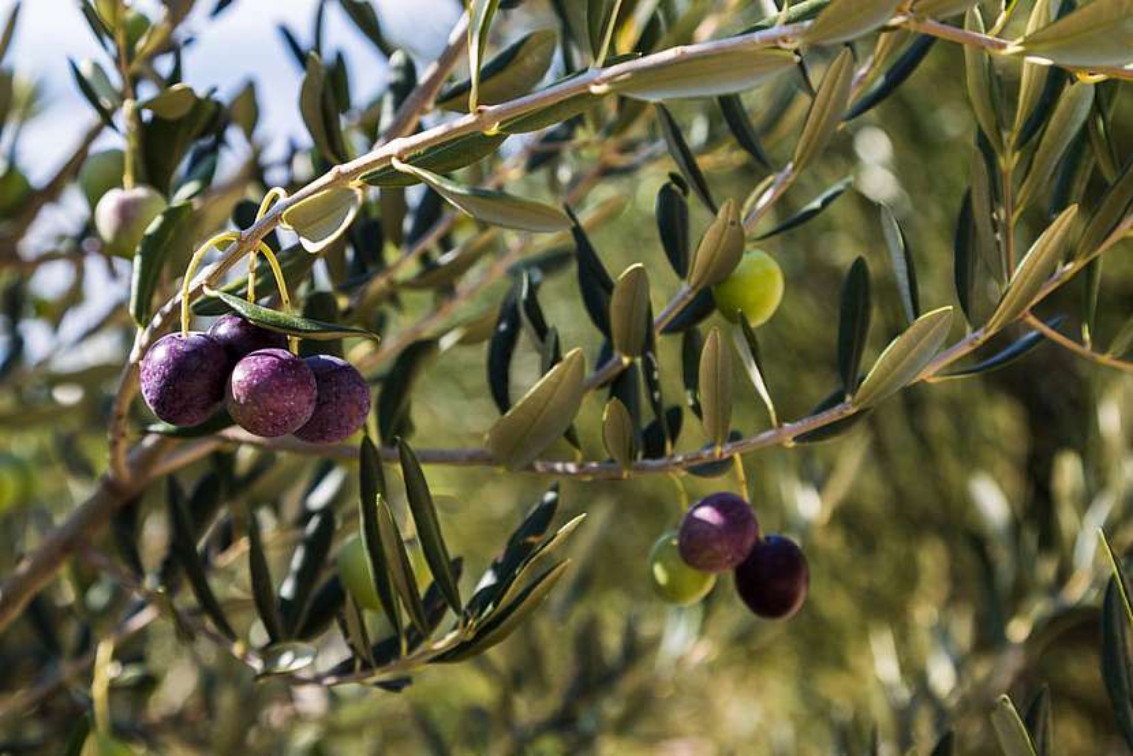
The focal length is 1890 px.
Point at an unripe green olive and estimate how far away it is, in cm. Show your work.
Position in the image: (751, 288)
Endpoints: (728, 318), (773, 258)
Span in pixels = sqrt((773 - 728)^2 + (318 - 258)^2) = 75 px
True span: about 1.9 cm
Depth = focal length * true span / span in pixels = 1890 * 1.9 / 75 = 47.9 cm
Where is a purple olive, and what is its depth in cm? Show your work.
Position in the image: (184, 378)
Endpoints: (174, 425), (194, 332)
Span in pixels = sqrt((194 - 174)^2 + (425 - 332)^2) = 95 px
True span: about 1.8 cm
Depth = focal length * true span / span in pixels = 1890 * 1.8 / 95 = 35.8 cm
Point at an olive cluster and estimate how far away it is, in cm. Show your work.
Position in the image: (253, 382)
Endpoints: (144, 363), (367, 404)
Span in pixels = sqrt((367 - 144)^2 + (404 - 363)^2) = 227 px
True span: about 4.4 cm
Depth = focal length * true span / span in pixels = 1890 * 4.4 / 227 = 36.6 cm
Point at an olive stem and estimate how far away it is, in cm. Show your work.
Position in the image: (195, 264)
Endpoints: (182, 332), (225, 231)
Span in pixels = sqrt((225 - 182)^2 + (332 - 231)^2) = 110 px
True span: about 2.0 cm
Depth = focal length * true span / span in pixels = 1890 * 2.0 / 110 = 34.4 cm
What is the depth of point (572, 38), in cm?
55.4
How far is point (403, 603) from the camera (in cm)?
45.0
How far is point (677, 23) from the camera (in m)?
0.567
